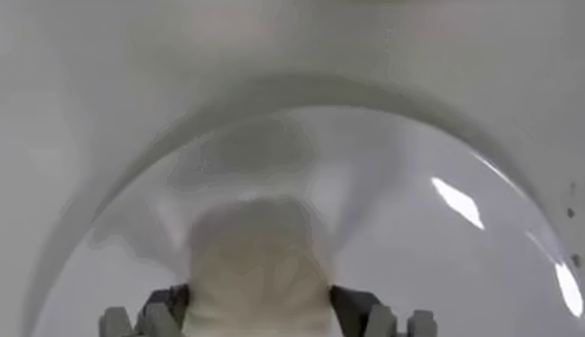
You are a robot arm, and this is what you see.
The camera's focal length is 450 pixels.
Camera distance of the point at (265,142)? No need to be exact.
~25 centimetres

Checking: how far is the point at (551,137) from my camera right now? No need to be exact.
~30 centimetres

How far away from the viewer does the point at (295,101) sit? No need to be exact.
~26 centimetres

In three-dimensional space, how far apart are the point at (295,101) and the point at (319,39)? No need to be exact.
~4 centimetres

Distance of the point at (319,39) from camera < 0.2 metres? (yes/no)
no

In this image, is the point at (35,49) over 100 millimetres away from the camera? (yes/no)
yes

